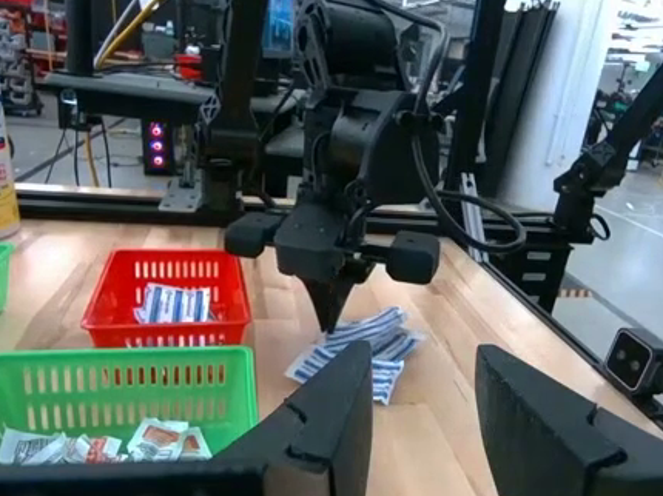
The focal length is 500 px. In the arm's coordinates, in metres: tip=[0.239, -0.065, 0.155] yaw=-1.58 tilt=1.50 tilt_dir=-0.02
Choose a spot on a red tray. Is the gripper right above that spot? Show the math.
Red tray: at (170, 310)
Going straight down, the gripper lands: below the image
Error right in the image ≈ -0.171 m
Error up in the image ≈ 0.278 m
Image right, in the arm's axes = (cos(yaw), sin(yaw)) = (cos(-1.58), sin(-1.58)) = (-0.009, -1.000)
Image up, in the arm's axes = (-sin(yaw), cos(yaw)) = (1.000, -0.009)
Move = error right × image right + error up × image up = -0.171 × (-0.009, -1.000) + 0.278 × (1.000, -0.009) = (0.280, 0.168) m
Target = tip + move = (0.239, -0.065) + (0.280, 0.168) = (0.519, 0.103) m
Distance to move = √(0.280² + 0.168²) = 0.327 m
Lined up (within 0.02 m)? 0.327 ≥ 0.02, so no
